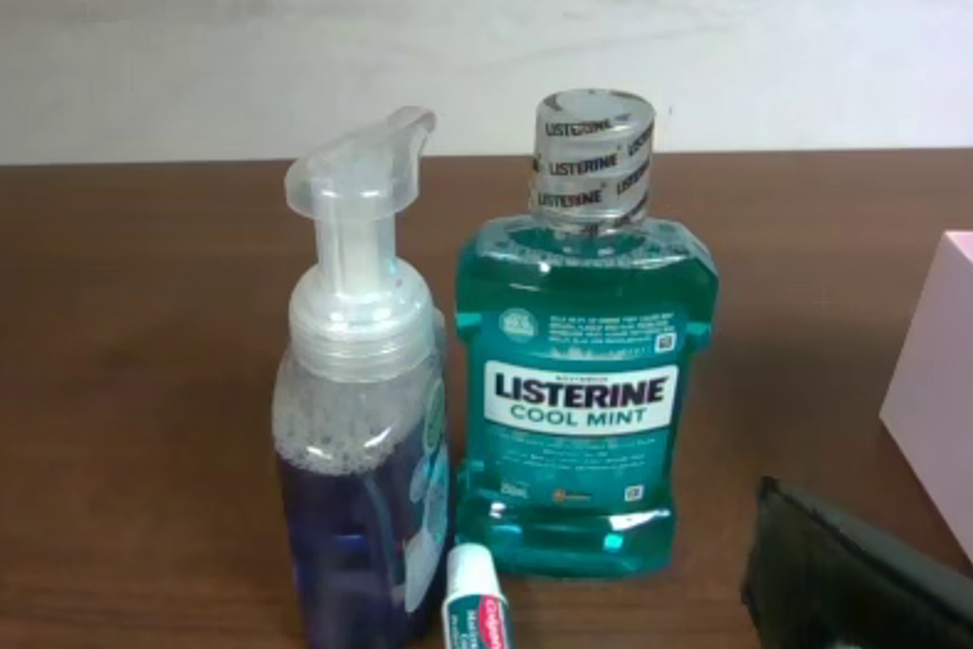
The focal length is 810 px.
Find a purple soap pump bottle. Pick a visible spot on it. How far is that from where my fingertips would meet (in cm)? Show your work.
Where the fingertips would meet: pixel (359, 531), depth ~ 9.5 cm
Purple soap pump bottle: pixel (364, 470), depth ~ 21.6 cm
Ahead = object depth - fingertip depth = 21.6 - 9.5 = 12.1 cm
Right of the fingertips ~ 0.0 cm
Down from the fingertips ~ 2.6 cm
Distance = sqrt(ahead**2 + right**2 + down**2) = sqrt(12.1**2 + 0.0**2 + 2.6**2) = 12.4 cm
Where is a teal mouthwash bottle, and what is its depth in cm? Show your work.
Location: (588, 371)
Edge pixels: (458, 334), (709, 334)
Apparent size = 709 - 458 = 251 px
Actual size ~ 7.3 cm
Depth = focal length * actual size / apparent size = 810 * 7.3 / 251 = 23.6 cm
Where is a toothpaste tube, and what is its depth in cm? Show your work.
Location: (482, 618)
Edge pixels: (444, 621), (507, 615)
Apparent size = sqrt((507 - 444)**2 + (621 - 615)**2) = 63 px
Actual size ~ 2.0 cm
Depth = focal length * actual size / apparent size = 810 * 2.0 / 63 = 25.7 cm
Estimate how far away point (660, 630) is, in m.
0.268
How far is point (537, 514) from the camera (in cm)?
26.9
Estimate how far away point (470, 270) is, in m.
0.235
